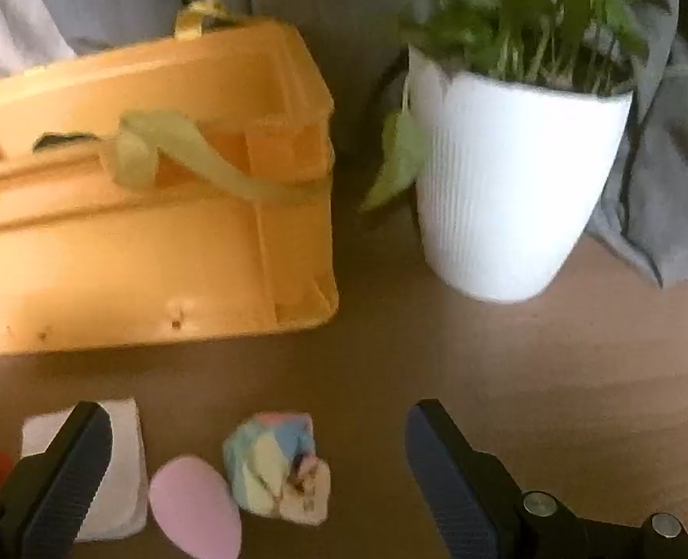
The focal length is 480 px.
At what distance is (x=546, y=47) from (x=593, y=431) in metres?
0.222

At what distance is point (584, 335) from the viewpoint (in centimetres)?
30.1

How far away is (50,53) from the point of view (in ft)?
1.173

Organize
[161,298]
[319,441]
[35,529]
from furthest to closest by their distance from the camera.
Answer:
1. [161,298]
2. [319,441]
3. [35,529]

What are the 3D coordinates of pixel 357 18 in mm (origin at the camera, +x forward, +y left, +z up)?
(315, -16, 188)

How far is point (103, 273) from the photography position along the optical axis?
0.250 metres

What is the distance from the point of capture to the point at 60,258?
23.7 cm

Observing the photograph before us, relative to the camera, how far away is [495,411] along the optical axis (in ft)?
0.853

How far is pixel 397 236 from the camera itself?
0.371 m

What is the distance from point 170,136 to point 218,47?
7.43 inches

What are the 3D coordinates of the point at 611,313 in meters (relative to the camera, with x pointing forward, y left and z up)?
(0.315, -0.198, -0.024)

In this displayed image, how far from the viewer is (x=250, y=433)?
0.202 metres

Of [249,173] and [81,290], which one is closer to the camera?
[249,173]

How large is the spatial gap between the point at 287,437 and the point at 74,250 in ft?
0.502

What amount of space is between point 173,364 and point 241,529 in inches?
4.43

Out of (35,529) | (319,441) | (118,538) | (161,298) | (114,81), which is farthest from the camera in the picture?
(114,81)

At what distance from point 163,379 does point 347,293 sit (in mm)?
133

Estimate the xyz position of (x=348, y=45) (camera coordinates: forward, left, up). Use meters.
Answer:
(0.333, -0.009, 0.174)

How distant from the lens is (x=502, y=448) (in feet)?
0.799

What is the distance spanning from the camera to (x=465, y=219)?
0.920 feet

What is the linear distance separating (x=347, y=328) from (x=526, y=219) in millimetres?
129

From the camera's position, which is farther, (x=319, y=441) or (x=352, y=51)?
(x=352, y=51)

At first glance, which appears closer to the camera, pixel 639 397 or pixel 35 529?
pixel 35 529
